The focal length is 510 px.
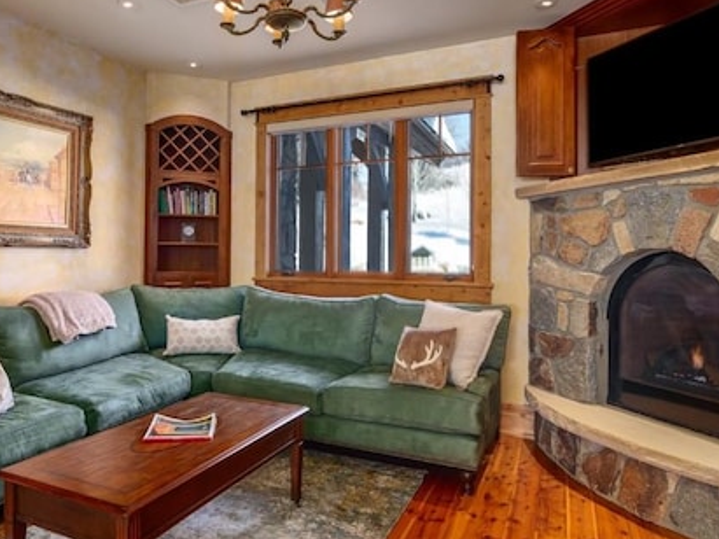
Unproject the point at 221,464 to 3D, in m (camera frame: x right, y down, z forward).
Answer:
(-0.54, 0.76, 2.01)

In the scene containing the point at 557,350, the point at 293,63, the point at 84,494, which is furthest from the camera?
the point at 293,63

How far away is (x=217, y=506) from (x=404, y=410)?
107cm

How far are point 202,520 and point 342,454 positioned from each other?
1.03 meters

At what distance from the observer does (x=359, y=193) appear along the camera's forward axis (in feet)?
14.0

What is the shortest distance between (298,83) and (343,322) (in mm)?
2124

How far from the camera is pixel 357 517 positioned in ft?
8.10

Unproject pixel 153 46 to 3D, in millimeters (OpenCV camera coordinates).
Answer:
(-1585, -1710, 3750)

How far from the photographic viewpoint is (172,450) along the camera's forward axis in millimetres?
1993

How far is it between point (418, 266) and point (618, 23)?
6.76ft

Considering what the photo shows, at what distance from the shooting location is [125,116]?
13.8 ft

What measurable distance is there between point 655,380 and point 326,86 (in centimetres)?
313

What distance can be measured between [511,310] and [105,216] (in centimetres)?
324

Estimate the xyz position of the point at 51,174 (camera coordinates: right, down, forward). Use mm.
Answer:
(-2252, -699, 3582)

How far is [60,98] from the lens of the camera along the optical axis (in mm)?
3620

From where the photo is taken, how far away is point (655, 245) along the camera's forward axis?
2677mm

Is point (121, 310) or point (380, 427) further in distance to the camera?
point (121, 310)

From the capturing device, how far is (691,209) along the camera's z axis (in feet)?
8.22

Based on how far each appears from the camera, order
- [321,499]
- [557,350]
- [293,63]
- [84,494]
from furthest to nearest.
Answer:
1. [293,63]
2. [557,350]
3. [321,499]
4. [84,494]

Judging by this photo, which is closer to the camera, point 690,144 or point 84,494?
point 84,494

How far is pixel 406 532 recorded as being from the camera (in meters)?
2.38

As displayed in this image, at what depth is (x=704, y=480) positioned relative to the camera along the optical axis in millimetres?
2316
